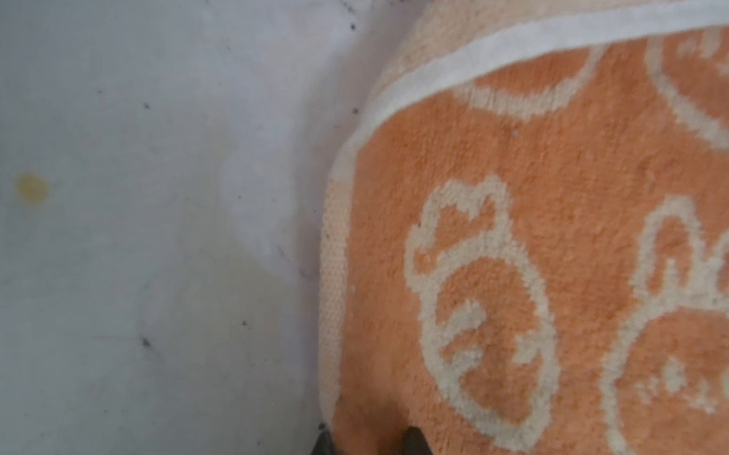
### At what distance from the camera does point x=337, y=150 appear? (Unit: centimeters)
Somewhere near 8.6cm.

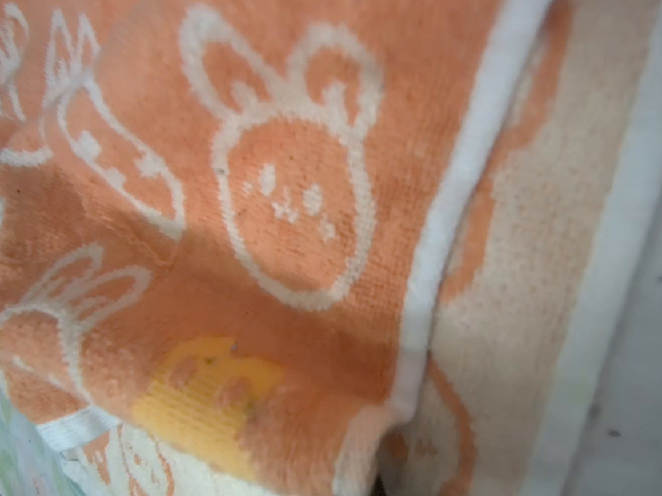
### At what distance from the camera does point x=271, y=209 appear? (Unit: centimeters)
Somewhere near 9.0cm.

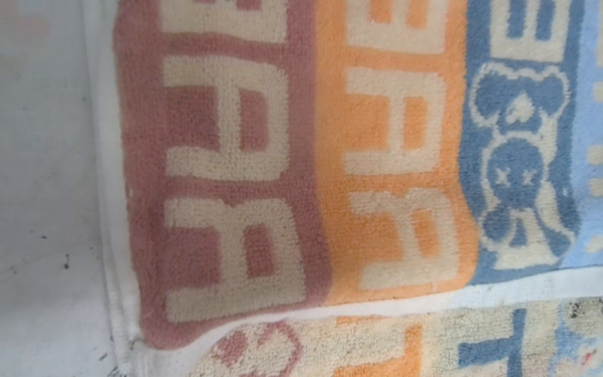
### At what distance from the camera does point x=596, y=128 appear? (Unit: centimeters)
Somewhere near 18.6cm.

